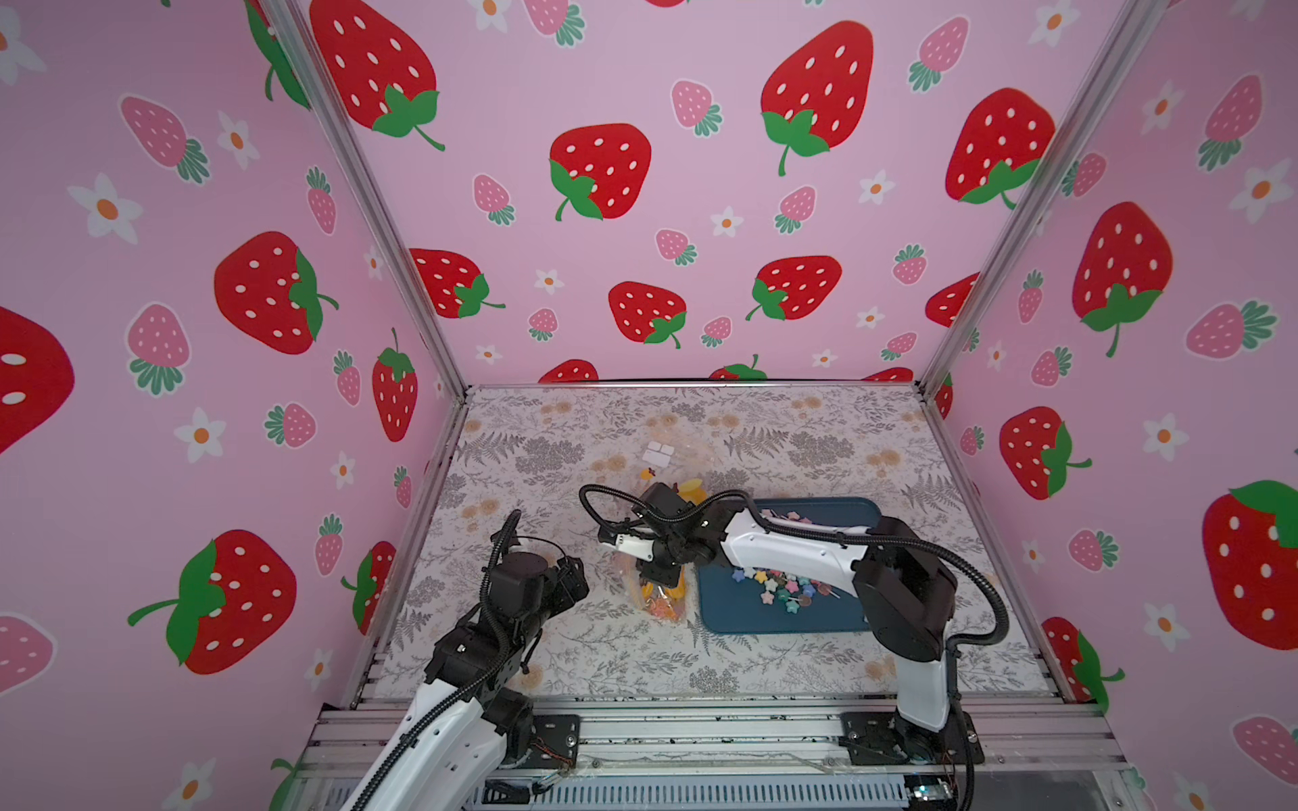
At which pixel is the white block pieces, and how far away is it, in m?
(656, 453), 1.067 m
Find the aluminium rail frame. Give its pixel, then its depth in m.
(621, 739), 0.772 m
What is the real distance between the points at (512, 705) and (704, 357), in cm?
85.0
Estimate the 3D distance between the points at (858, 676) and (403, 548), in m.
0.899
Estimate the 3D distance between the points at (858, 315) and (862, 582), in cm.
80.9
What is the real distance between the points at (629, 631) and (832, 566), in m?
0.470
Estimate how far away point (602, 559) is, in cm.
95.7
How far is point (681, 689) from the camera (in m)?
0.807
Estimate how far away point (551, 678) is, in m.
0.817
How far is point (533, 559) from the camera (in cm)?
64.2
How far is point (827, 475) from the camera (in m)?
1.079
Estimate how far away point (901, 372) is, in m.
1.269
